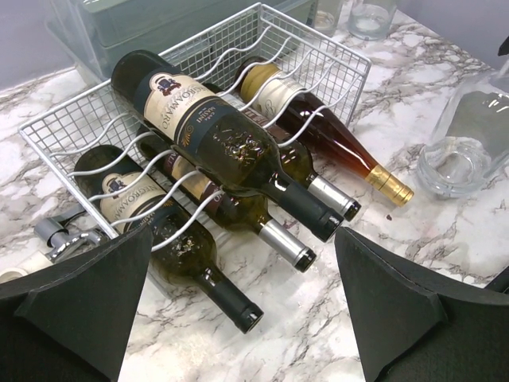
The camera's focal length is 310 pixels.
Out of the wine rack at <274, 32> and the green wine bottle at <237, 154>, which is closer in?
green wine bottle
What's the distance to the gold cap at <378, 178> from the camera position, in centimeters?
43.1
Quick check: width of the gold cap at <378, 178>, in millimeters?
27
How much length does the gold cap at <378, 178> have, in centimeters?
6.3
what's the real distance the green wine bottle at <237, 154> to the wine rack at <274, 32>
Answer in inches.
11.7
